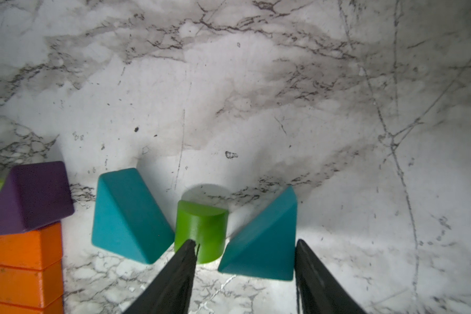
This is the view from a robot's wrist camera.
From the fingertips, how would one move along the gripper's axes to arrive at the teal triangle @ (132, 230) (cm)? Leave out the unit. Positive means left and down and forward. Answer: [+6.7, -0.4, +1.0]
What is the up/down distance the TCP must travel in the tool frame to align with the green stub @ (202, 221) (cm)? Leave out the unit. Count down as positive. Answer: -0.5
Is the green stub @ (202, 221) on the left or right of the gripper as seen in the photo? Answer: left
gripper pushed 4 cm where it points... still short of the green stub @ (202, 221)? (yes/no) Answer: No
